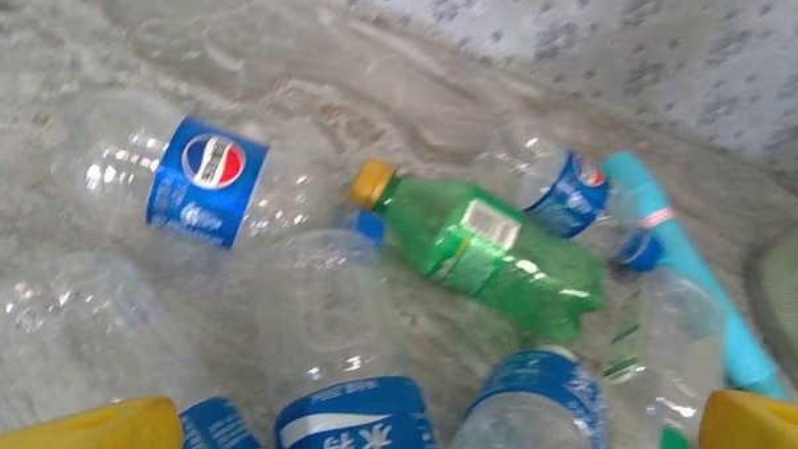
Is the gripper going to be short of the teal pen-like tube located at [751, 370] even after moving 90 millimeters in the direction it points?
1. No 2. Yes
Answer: 2.
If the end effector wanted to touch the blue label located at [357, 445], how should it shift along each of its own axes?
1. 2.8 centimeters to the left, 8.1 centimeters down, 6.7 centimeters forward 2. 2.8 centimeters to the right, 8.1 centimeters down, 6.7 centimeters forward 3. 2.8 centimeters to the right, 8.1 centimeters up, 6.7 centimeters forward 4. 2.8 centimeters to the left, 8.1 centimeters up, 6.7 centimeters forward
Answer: 1.
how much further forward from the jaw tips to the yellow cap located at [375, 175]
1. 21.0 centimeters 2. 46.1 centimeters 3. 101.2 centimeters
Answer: 1.
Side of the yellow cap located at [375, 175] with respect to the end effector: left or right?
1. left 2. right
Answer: 1.
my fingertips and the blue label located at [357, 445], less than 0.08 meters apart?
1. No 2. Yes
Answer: 1.
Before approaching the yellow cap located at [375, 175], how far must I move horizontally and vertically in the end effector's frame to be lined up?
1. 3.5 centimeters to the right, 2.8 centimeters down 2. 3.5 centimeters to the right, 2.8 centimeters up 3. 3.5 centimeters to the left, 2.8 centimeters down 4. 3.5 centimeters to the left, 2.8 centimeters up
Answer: 3.
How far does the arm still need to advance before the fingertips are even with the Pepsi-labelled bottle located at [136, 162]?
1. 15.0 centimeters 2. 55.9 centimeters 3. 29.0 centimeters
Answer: 1.
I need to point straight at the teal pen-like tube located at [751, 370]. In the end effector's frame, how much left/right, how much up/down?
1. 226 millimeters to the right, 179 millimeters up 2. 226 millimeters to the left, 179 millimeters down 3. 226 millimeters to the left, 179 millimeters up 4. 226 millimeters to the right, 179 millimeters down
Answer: 4.
